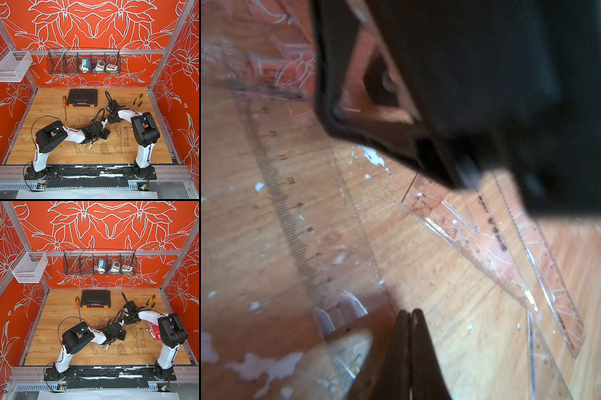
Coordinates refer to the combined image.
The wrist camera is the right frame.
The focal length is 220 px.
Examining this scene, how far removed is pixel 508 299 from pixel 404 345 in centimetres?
9.5

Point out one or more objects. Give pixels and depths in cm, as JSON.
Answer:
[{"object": "ruler", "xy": [290, 207], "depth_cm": 9.1}]

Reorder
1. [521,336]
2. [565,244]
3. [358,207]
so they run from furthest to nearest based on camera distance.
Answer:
[565,244], [521,336], [358,207]

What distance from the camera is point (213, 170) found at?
8.1cm

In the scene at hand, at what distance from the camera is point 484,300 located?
0.130m

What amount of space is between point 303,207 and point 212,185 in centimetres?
3.0

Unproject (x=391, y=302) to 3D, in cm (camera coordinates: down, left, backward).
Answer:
(4.3, 0.4, -10.2)

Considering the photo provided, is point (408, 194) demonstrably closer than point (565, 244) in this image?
Yes

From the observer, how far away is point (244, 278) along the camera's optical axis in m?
0.078

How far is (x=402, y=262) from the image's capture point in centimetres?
11.0

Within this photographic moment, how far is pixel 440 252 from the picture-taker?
4.85 inches

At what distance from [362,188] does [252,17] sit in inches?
3.46

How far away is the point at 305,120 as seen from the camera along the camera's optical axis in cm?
10.3

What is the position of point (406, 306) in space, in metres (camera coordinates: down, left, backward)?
(0.046, -0.003, -0.105)

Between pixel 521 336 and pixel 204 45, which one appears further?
pixel 521 336

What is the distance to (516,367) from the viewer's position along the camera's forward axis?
0.129m

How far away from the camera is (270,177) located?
90 mm

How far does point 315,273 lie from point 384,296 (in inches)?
1.24
